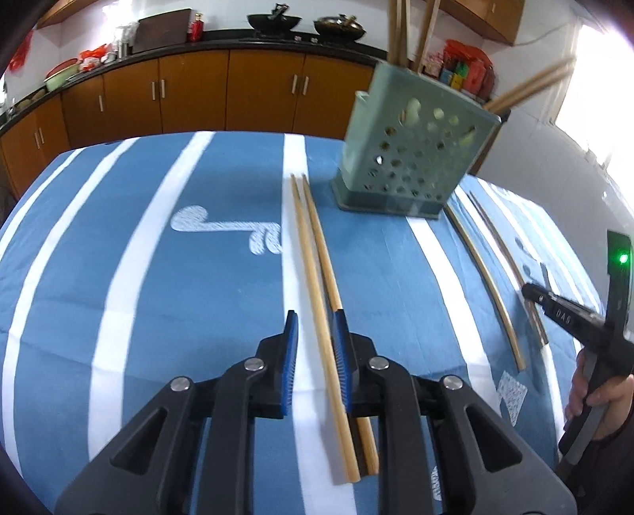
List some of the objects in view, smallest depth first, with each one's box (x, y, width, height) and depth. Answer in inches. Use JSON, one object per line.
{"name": "wooden chopstick", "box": [302, 175, 77, 300], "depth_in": 4.4}
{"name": "wooden chopstick", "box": [291, 175, 69, 308], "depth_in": 7.1}
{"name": "wooden chopstick", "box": [444, 204, 82, 167], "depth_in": 8.5}
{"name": "wooden cabinet", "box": [159, 50, 70, 83], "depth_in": 36.0}
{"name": "wooden cabinet", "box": [226, 50, 79, 83], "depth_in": 39.9}
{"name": "wooden cabinet", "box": [293, 55, 80, 84], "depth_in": 42.5}

